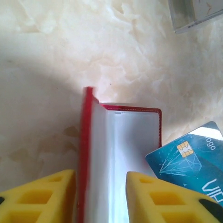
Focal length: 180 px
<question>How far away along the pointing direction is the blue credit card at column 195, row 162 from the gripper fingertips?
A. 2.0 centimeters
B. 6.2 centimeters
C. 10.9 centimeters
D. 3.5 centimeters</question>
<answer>D</answer>
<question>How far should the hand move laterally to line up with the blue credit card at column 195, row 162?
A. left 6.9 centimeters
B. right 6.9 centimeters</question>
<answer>B</answer>
